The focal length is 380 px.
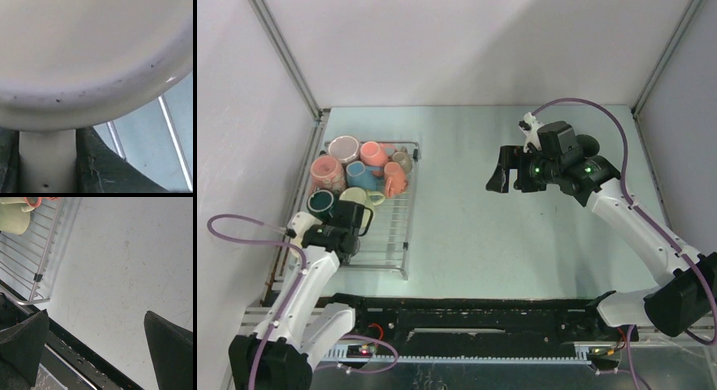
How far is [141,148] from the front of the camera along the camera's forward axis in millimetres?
243

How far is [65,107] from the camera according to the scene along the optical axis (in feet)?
0.284

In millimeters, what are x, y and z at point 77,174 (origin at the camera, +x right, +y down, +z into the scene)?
(-5, 21, 103)

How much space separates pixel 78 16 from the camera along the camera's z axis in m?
0.087

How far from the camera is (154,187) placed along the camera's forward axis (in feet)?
0.268

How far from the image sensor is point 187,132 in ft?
0.812

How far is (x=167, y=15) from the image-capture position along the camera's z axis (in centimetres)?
9.0

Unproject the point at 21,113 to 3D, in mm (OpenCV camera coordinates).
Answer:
(-17, 4, 86)

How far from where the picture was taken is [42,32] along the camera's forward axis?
0.283 ft

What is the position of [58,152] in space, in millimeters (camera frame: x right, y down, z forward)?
(-10, 15, 101)

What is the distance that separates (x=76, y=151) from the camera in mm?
106

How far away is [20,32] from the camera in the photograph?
8.6 centimetres
